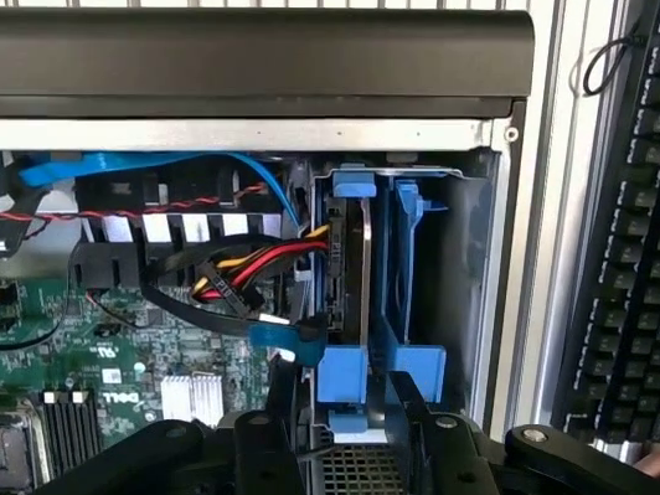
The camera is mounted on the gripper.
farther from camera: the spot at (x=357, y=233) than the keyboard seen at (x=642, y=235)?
No
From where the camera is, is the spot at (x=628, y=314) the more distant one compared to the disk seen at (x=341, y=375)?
Yes
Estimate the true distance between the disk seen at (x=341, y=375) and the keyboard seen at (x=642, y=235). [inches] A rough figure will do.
Approximately 10 in
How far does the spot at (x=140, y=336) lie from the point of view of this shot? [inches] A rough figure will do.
Approximately 14 in
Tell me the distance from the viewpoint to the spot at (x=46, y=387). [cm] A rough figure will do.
Approximately 35 cm
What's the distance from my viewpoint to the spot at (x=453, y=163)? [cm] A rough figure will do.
Approximately 20 cm
